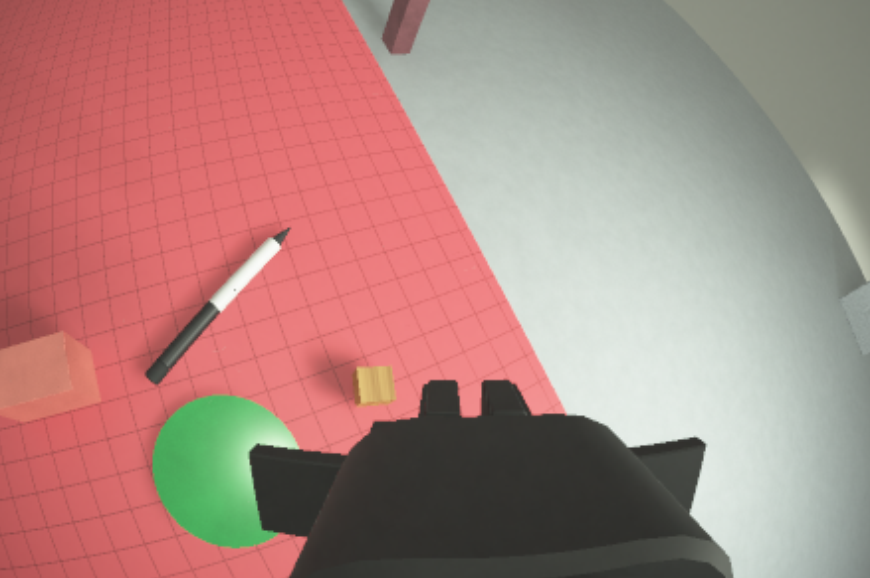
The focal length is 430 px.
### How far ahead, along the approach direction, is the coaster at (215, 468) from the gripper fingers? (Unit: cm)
Counting only the direction the gripper points, the coaster at (215, 468) is ahead of the jaw tips by 4.9 centimeters.

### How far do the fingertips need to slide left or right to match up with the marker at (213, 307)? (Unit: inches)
The TCP must translate sideways to align with the marker at (213, 307), by 6.1 inches to the left.

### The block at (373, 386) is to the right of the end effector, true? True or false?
false

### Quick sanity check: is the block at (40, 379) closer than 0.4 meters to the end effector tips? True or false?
true

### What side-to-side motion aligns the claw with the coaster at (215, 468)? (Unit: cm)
I need to move sideways to line up with the coaster at (215, 468), and the move is 14.2 centimeters to the left.

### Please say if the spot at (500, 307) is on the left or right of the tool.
Aligning the TCP with the spot at (500, 307) requires a shift to the right.

